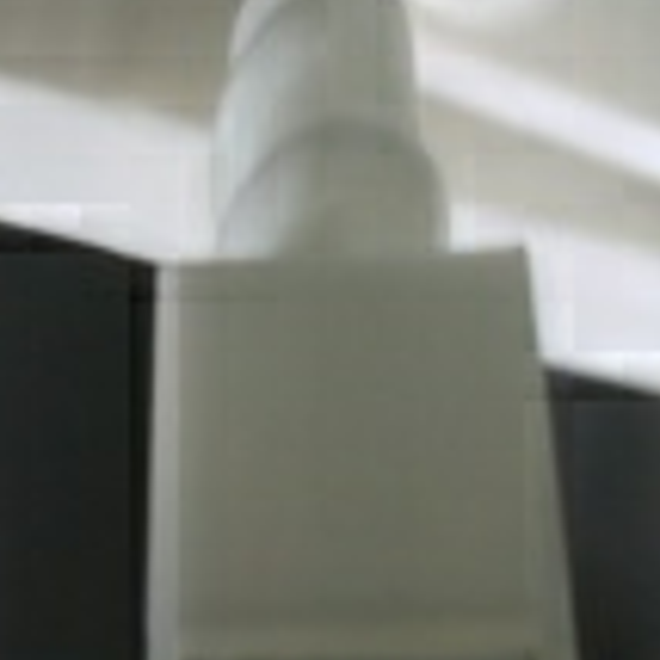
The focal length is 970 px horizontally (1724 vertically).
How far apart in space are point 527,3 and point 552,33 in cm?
1.2

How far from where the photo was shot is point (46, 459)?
261 millimetres

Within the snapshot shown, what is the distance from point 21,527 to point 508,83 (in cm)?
17.7

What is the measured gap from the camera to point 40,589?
29.1cm

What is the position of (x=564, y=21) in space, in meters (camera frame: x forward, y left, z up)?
(0.165, -0.039, 0.029)

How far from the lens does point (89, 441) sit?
10.07 inches

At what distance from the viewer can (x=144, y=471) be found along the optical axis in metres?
0.260

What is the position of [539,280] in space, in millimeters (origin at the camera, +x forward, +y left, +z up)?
(174, -37, 5)

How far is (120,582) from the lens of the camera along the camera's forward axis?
0.286 meters

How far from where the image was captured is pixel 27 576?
0.288 metres

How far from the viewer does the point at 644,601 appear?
0.274 metres

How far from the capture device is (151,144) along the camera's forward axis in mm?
162

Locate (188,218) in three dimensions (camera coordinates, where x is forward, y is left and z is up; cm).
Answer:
(16.9, 2.5, 1.1)

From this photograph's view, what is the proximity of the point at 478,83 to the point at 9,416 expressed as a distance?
0.493ft

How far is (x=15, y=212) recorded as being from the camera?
0.558 ft

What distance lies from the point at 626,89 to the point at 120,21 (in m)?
0.086
